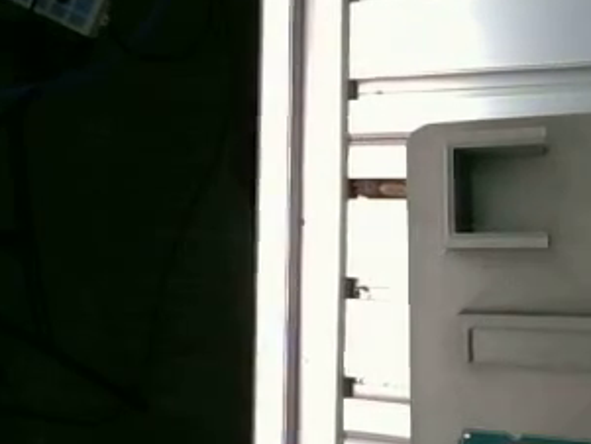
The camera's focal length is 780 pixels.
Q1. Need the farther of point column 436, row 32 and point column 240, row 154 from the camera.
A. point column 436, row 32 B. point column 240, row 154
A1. B

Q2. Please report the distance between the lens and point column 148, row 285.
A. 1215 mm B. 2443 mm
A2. A

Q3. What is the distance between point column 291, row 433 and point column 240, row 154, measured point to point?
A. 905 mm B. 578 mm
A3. A

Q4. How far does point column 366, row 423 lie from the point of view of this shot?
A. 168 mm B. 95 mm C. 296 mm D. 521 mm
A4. C

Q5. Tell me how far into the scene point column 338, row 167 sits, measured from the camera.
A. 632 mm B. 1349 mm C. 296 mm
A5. C

